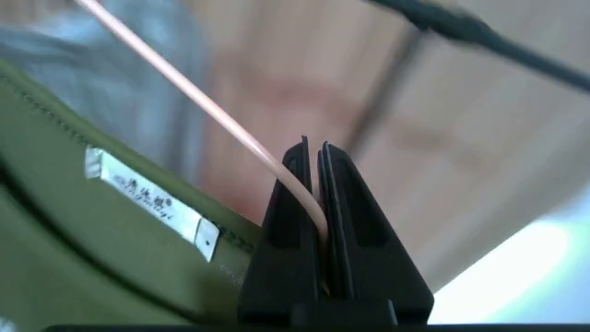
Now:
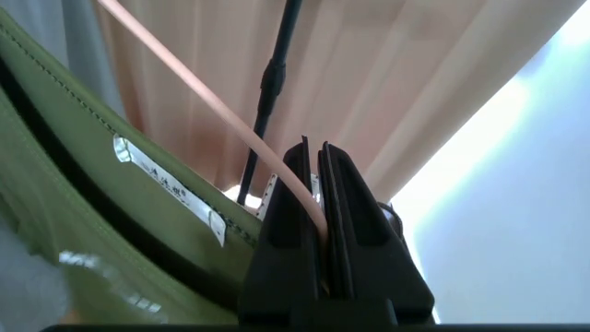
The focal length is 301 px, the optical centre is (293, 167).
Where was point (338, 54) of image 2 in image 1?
[381, 168]
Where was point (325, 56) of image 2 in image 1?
[369, 168]
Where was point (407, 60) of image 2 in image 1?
[447, 183]
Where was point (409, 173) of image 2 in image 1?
[439, 288]
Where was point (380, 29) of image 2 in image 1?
[423, 153]
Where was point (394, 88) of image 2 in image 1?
[431, 204]
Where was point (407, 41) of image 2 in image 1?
[448, 167]
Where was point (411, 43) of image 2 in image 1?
[451, 169]
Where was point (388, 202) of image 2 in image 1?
hidden
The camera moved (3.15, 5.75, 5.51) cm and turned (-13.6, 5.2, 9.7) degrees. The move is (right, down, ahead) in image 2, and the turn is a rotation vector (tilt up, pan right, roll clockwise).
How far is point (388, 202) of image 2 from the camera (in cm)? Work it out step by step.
Match in image 1: hidden, so can't triangulate
Depth by eye ~ 122.7 cm
